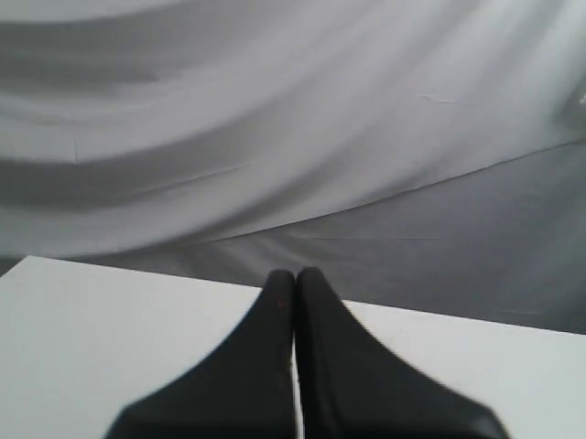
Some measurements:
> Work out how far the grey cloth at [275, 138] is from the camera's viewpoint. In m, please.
1.128
